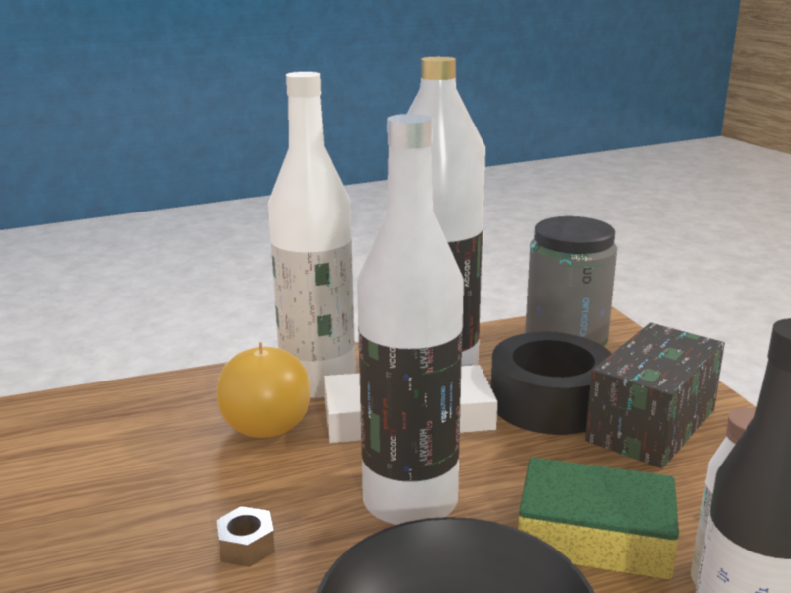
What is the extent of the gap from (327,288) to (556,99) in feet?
12.46

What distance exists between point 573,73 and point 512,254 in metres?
1.62

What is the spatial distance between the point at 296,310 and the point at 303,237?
7.3cm

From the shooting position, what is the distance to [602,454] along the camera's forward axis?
734mm

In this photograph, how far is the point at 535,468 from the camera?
64.4cm

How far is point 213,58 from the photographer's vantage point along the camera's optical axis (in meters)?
3.55

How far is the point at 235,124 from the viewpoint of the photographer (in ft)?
12.09

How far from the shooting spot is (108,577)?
0.60m

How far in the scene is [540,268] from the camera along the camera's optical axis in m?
0.88

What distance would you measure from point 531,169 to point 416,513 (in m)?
3.76

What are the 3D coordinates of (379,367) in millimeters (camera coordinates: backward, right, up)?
(-602, -12, -50)

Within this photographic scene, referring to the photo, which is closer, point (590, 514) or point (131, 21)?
point (590, 514)

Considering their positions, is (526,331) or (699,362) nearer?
(699,362)

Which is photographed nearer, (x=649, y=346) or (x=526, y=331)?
(x=649, y=346)

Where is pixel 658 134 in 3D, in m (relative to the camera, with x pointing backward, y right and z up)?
(-4.709, 1.449, 0.893)

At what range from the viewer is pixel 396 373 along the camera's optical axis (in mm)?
597

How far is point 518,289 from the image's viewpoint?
2825 millimetres
